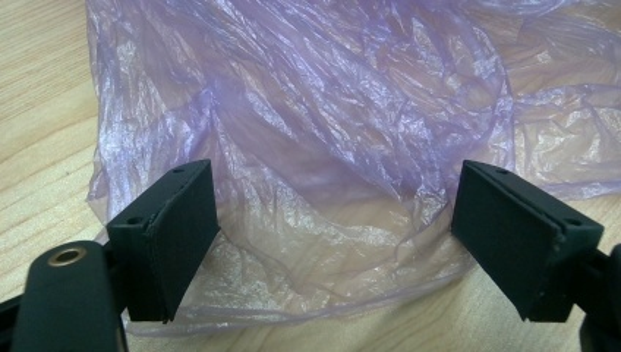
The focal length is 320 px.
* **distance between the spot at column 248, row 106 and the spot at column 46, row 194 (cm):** 7.6
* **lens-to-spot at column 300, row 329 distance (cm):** 9.0
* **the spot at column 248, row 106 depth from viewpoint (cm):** 11.0
